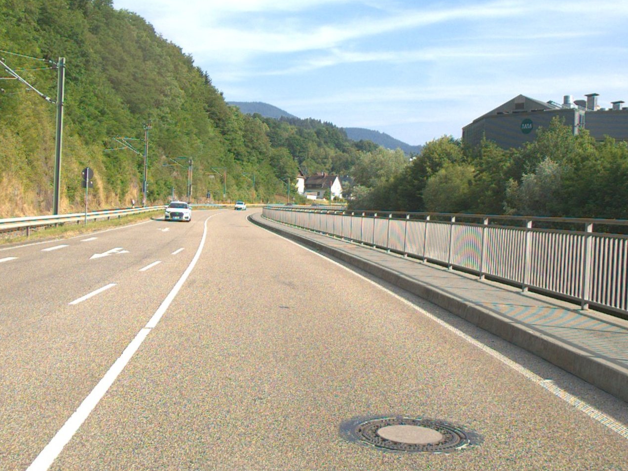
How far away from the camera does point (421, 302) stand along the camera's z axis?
1209 cm

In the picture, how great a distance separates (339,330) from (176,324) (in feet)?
6.43

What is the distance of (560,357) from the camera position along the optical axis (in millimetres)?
8074

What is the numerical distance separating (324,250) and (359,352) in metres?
16.1

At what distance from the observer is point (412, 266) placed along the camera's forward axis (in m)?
16.4

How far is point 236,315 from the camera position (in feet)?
33.7

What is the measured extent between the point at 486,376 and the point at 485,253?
8689 millimetres

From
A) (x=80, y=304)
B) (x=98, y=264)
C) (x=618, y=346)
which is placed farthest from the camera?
(x=98, y=264)

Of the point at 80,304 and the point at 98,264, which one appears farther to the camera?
the point at 98,264

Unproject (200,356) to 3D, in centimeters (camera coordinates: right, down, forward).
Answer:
(-109, 111, 763)

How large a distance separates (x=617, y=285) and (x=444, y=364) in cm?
383

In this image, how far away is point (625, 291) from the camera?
10097 mm

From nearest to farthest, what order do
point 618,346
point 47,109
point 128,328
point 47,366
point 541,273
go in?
point 47,366
point 618,346
point 128,328
point 541,273
point 47,109

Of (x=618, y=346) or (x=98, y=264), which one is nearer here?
(x=618, y=346)

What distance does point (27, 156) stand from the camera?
60.2m

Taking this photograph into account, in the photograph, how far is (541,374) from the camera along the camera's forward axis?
717 centimetres

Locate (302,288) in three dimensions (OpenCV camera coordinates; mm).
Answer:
(-206, 863, 13538)

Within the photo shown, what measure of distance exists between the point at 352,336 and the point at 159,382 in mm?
2956

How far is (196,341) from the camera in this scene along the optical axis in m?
8.41

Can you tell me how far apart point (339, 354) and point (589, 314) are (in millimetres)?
3672

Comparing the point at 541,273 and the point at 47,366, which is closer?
the point at 47,366

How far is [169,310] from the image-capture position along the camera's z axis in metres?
10.6

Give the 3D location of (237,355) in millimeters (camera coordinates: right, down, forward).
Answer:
(-739, 1105, 7662)
